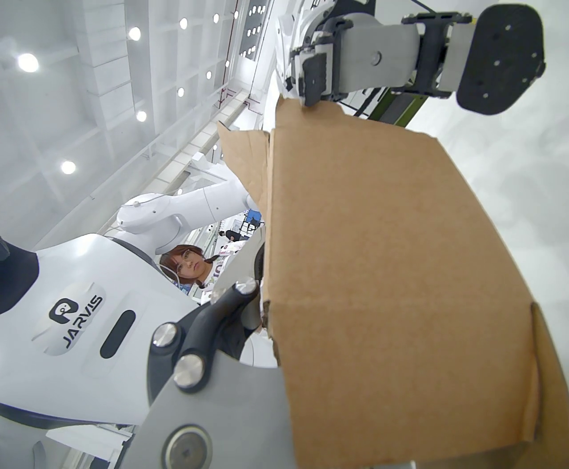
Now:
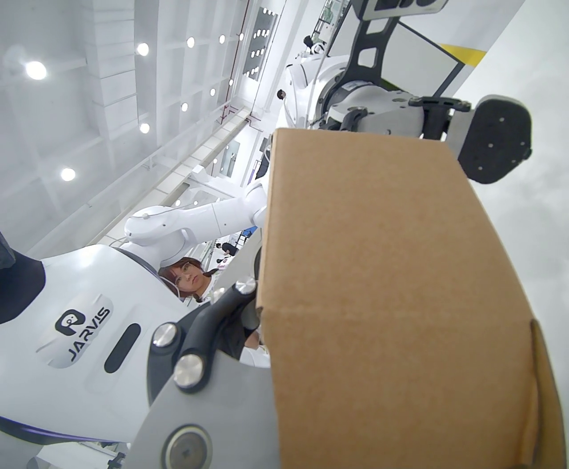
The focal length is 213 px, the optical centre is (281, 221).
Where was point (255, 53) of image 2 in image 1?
[251, 31]
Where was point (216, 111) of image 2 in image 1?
[213, 95]
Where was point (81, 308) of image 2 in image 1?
[74, 297]
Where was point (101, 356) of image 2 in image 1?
[96, 342]
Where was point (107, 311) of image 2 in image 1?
[100, 298]
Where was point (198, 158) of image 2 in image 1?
[197, 145]
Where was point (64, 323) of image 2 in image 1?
[57, 312]
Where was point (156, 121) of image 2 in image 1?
[152, 108]
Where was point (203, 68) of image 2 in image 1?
[198, 50]
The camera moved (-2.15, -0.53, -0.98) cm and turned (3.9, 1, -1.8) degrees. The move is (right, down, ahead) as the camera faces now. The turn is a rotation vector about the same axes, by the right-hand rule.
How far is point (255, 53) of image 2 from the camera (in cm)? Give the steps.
Match in image 1: (251, 31)
Lens distortion: too large to triangulate
Depth ≈ 582.2 cm
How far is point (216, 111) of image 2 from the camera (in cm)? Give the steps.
Match in image 1: (213, 95)
Lens distortion: small
Without the rotation = (213, 95) rotated by (-3.9, -1, 1.8) degrees = (215, 111)
Disparity in x = 215 - 216 = -1 px, too small to triangulate
Depth ≈ 612.6 cm
